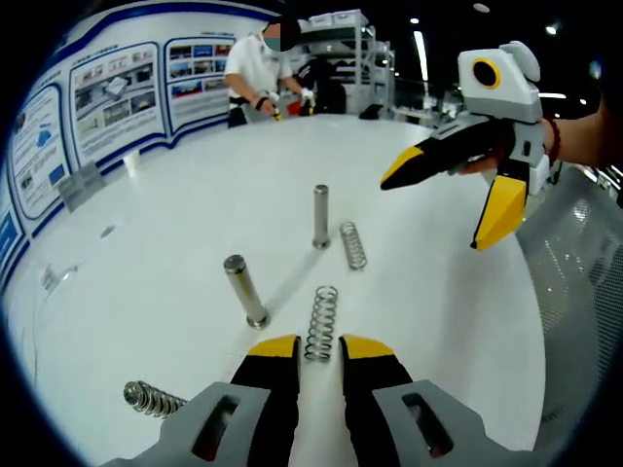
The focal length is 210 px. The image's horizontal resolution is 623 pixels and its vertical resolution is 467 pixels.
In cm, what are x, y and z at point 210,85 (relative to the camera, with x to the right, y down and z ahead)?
(-117.3, -170.4, 159.0)

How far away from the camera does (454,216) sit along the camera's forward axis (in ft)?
0.771

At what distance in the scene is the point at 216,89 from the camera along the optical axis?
168.7 centimetres

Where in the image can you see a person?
[262,58]

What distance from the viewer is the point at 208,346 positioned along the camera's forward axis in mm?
113

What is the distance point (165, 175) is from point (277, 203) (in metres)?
0.392

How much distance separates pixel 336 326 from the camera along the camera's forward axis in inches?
5.08

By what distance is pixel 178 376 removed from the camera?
0.091 metres

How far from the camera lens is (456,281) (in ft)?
0.496

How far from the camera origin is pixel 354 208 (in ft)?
0.804

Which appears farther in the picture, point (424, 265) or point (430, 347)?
point (424, 265)

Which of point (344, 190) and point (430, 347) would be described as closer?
point (430, 347)

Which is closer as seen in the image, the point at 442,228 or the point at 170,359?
the point at 170,359

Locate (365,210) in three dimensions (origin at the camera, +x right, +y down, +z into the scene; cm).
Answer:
(5.8, -3.4, 24.2)

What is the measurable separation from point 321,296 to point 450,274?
0.120 meters

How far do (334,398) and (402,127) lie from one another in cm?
118.2

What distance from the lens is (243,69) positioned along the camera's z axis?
0.890 meters

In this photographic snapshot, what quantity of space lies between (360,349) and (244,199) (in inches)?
9.57
